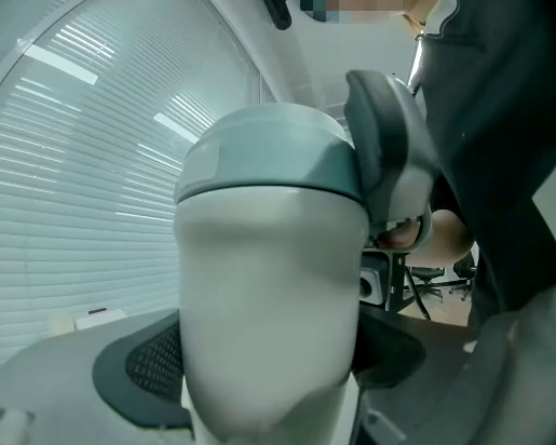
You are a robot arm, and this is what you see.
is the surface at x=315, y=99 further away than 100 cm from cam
Yes.
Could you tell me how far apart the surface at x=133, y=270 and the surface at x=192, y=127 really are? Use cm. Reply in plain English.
Somewhere around 51.3 cm.
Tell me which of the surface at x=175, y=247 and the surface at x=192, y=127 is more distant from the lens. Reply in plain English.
The surface at x=192, y=127 is farther.
